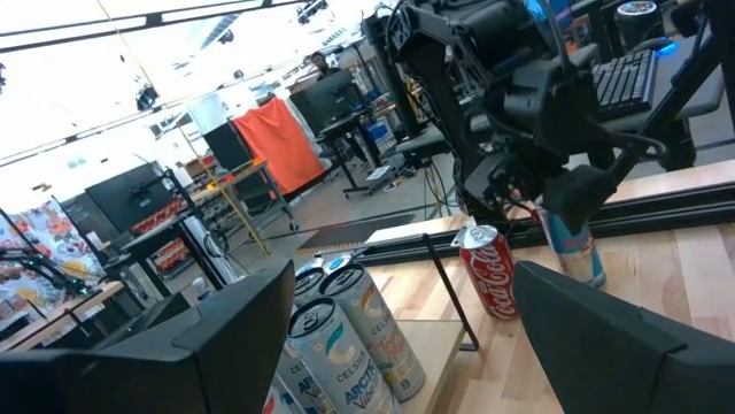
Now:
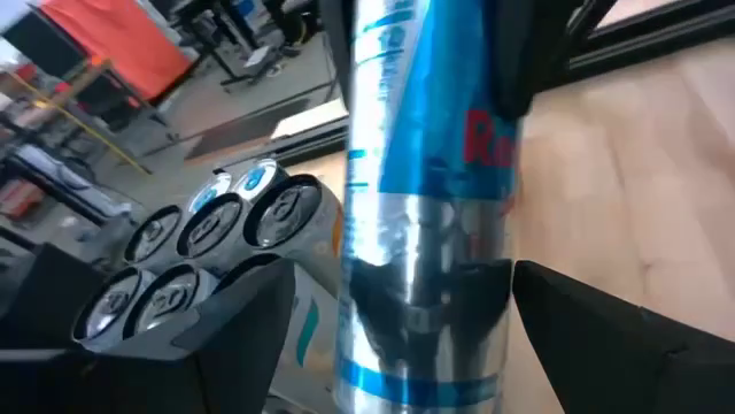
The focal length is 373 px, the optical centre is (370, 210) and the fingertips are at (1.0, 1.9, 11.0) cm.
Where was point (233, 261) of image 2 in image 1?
[309, 300]
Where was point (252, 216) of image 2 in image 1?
[325, 280]
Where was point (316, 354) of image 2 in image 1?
[336, 353]
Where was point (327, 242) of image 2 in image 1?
[359, 300]
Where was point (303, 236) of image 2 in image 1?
[347, 293]
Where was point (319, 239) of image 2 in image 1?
[355, 298]
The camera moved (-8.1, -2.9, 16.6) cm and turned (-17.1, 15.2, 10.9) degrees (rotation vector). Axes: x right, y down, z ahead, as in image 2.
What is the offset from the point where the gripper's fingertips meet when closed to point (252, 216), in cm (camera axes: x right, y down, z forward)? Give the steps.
In image 1: (325, 280)
Lens distortion: small
With the camera's turn undone = (325, 280) rotated by (17.1, -15.2, -10.9) degrees = (224, 186)
Disparity in y = 186 - 216 = -30 px
Pixels from centre = 186 - 210 = -24 px
Depth = (focal length · move down - pixels from centre · move ahead) / disparity = (373 · (-2.9) - (-24) · 16.6) / (-30) = (-1081.7 - (-398.4)) / (-30) = -683.3 / (-30) = 22.8 cm
Right of the camera = (x - centre x) · depth / focal length = (252 - 370) · 22.8 / 373 = -7.2 cm
Down from the camera = (y - centre y) · depth / focal length = (216 - 210) · 22.8 / 373 = 0.4 cm
Offset = (right, down, depth) - fingertips = (-7.2, 0.4, 22.8) - (1.0, 1.9, 11.0) = (-8.2, -1.5, 11.8) cm
Would the fingertips close on that exact spot? no
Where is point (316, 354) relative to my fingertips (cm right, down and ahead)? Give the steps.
In image 1: (336, 353)
Lens distortion: small
With the camera's turn undone = (336, 353) rotated by (17.1, -15.2, -10.9) degrees = (255, 252)
Disparity in y = 252 - 354 = -102 px
Pixels from centre = 252 - 210 = 42 px
Depth = (focal length · move down - pixels from centre · move ahead) / disparity = (373 · (-2.9) - 42 · 16.6) / (-102) = (-1081.7 - 697.2) / (-102) = -1778.9 / (-102) = 17.4 cm
Right of the camera = (x - centre x) · depth / focal length = (316 - 370) · 17.4 / 373 = -2.5 cm
Down from the camera = (y - centre y) · depth / focal length = (354 - 210) · 17.4 / 373 = 6.7 cm
Offset = (right, down, depth) - fingertips = (-2.5, 6.7, 17.4) - (1.0, 1.9, 11.0) = (-3.5, 4.8, 6.4) cm
Would the fingertips close on that exact spot? no
